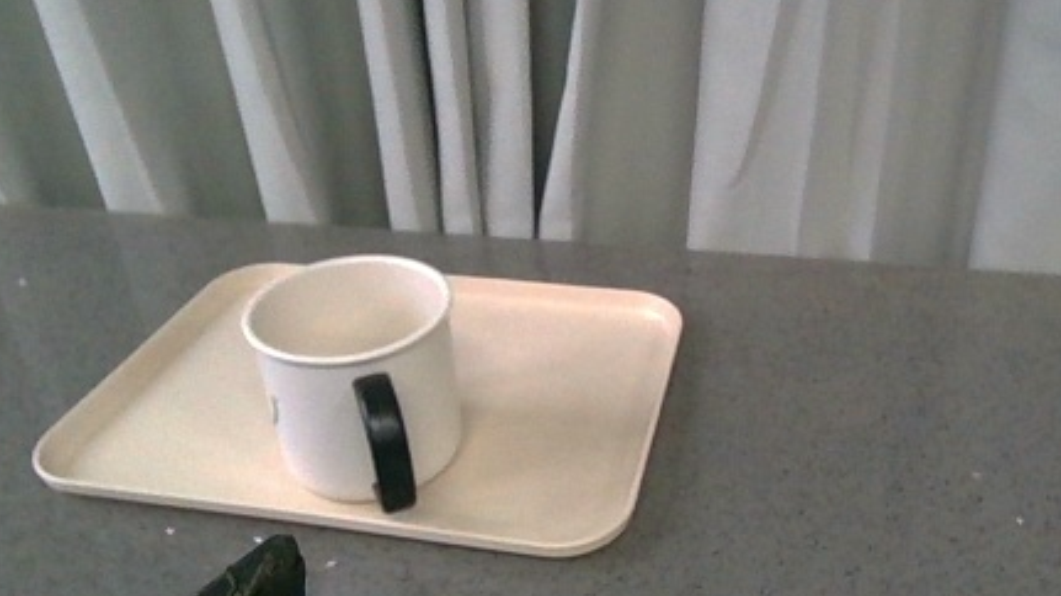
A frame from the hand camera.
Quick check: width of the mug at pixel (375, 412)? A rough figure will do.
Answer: 81mm
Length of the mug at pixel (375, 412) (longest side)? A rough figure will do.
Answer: 119mm
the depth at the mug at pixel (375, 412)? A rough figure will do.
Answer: 407mm
